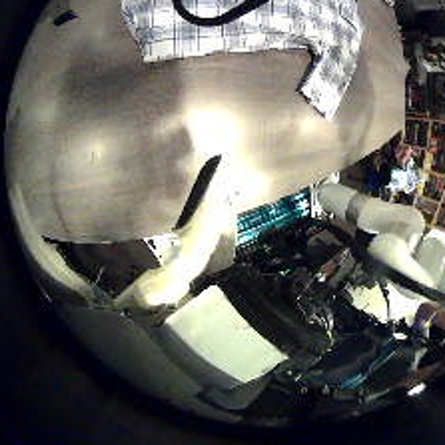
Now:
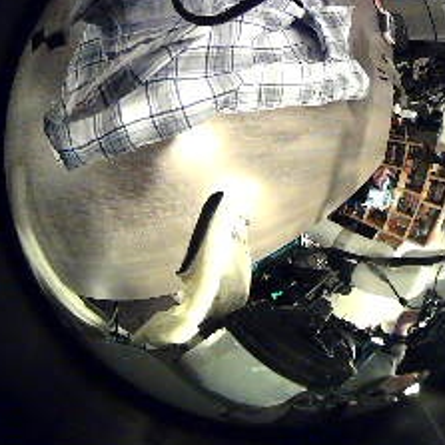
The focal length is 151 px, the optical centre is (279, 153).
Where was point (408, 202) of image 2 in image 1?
[434, 186]
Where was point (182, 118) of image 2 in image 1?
[156, 32]
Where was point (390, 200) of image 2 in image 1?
[415, 182]
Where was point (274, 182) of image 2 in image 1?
[254, 108]
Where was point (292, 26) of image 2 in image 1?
out of view
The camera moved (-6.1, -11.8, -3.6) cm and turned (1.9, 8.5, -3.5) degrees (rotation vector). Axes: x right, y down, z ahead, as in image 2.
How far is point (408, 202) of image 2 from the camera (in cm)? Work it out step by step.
In image 1: (434, 186)
Lens distortion: too large to triangulate
Depth ≈ 177.6 cm
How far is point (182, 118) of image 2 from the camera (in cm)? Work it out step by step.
In image 1: (156, 32)
Lens distortion: too large to triangulate
Depth ≈ 13.1 cm
